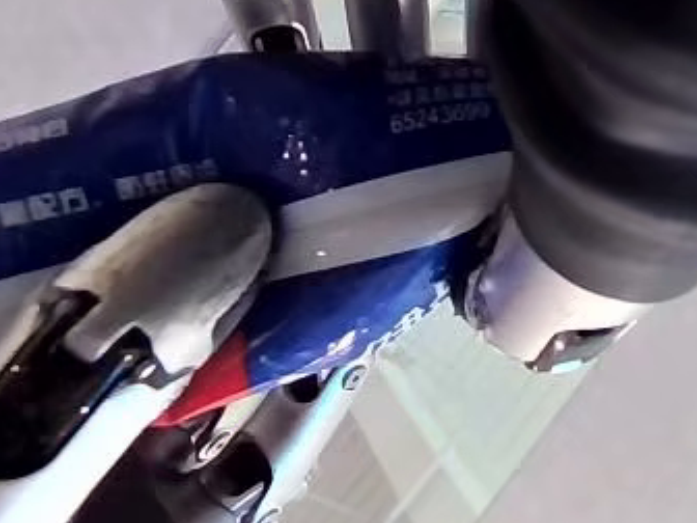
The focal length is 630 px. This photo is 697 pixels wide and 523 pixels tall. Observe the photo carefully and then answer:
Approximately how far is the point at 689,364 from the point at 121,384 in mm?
728

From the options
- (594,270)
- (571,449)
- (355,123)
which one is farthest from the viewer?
(571,449)

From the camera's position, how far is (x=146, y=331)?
0.09m

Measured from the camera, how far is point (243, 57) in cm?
11.0

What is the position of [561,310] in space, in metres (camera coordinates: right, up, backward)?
(0.034, -0.008, -0.097)

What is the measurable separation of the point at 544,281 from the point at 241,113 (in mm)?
57

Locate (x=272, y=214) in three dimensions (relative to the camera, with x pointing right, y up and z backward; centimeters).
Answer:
(-1.1, 0.7, -9.9)

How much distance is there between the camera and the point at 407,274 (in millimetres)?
109

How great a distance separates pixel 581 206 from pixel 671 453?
0.78m

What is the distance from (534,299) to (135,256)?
58mm

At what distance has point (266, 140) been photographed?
0.10 metres

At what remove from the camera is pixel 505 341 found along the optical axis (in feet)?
0.40

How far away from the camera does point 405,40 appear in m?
0.13

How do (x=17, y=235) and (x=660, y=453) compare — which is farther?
(x=660, y=453)

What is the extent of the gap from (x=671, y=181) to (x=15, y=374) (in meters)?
0.08

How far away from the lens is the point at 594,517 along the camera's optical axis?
2.386ft

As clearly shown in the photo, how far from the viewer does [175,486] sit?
16.5 cm

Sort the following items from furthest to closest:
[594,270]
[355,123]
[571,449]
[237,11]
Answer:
1. [571,449]
2. [237,11]
3. [355,123]
4. [594,270]

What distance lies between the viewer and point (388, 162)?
10.2 cm

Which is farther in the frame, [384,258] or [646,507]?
[646,507]

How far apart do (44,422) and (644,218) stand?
71 millimetres

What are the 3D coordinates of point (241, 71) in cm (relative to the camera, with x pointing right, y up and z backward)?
(-1.8, 3.2, -10.8)

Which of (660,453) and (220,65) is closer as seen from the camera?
(220,65)
